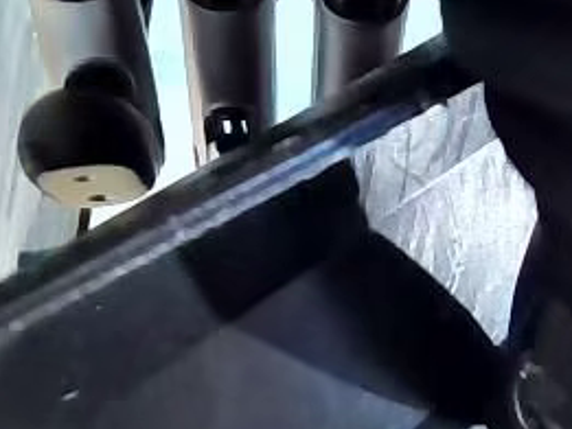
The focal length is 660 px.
The spot at (292, 368) appears at a camera distance of 0.101 metres.
The camera is separated from the spot at (31, 138) by 0.129 metres.
From the viewpoint of this photo, the spot at (270, 66) is 0.145 metres away.
Going straight from the spot at (229, 303) to the spot at (255, 29) covers 0.066 metres.
The depth of the spot at (566, 241) is 0.061 metres.
Measured from the camera, the spot at (255, 29) is 0.136 metres away.
